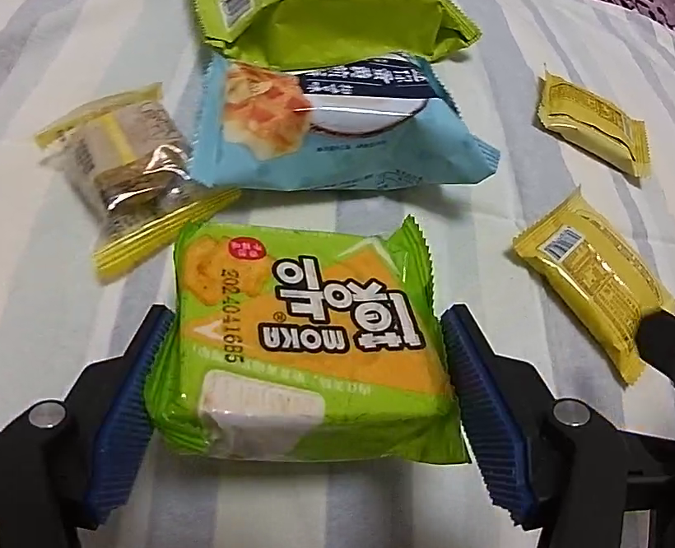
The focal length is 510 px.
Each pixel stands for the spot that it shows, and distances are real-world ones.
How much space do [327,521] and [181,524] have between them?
0.041 metres

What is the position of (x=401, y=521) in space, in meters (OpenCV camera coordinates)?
(0.020, 0.076, 0.141)

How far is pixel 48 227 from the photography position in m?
0.159

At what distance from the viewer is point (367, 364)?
4.29 inches

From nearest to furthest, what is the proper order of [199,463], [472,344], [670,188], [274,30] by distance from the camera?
[472,344] → [199,463] → [274,30] → [670,188]

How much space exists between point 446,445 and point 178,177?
11.5cm

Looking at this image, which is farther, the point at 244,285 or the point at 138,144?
the point at 138,144

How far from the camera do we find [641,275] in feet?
0.631

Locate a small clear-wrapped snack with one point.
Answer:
[116, 159]

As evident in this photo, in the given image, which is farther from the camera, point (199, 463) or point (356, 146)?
point (356, 146)

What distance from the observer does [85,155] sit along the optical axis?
0.153 metres

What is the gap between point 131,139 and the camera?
15.6 cm

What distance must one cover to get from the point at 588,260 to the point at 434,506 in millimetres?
114

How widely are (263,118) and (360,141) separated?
34 millimetres

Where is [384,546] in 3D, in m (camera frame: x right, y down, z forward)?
(0.015, 0.082, 0.136)

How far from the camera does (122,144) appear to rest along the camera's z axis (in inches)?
6.07

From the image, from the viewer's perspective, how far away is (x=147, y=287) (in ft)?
0.521

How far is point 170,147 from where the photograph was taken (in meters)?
0.159
